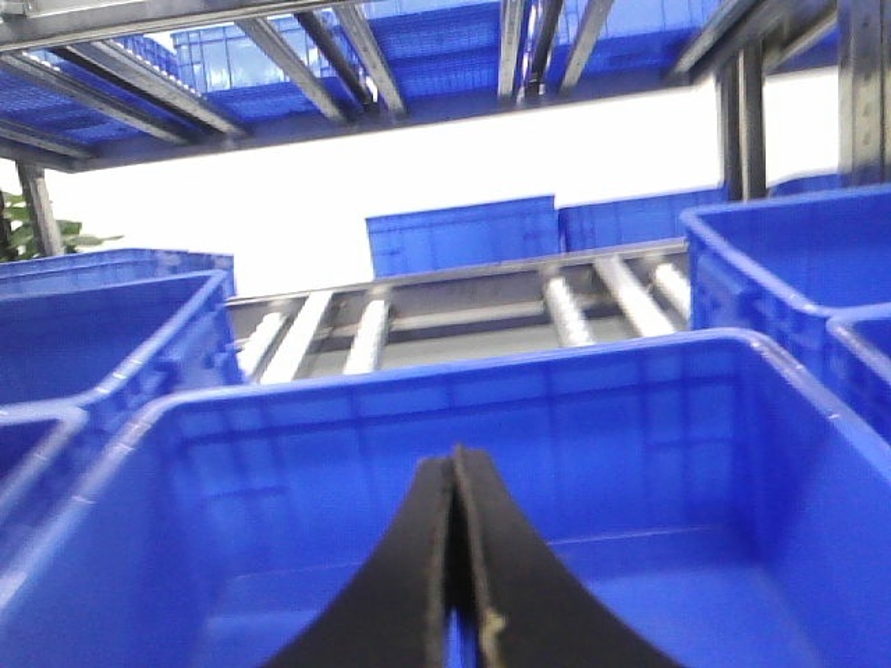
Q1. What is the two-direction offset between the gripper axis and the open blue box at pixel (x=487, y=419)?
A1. Right 1.2 in / down 6.3 in.

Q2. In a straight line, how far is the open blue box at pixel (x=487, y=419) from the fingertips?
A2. 14.2 in.

